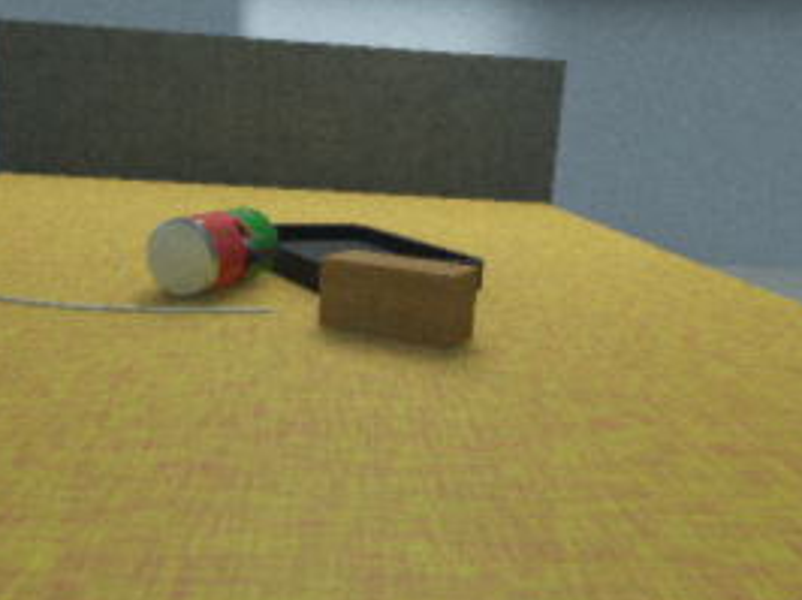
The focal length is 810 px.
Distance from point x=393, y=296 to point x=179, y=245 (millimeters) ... 192
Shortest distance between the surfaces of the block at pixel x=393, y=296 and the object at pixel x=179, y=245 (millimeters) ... 100
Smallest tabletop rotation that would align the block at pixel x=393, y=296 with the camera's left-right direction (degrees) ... 25
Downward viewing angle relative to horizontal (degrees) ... 12
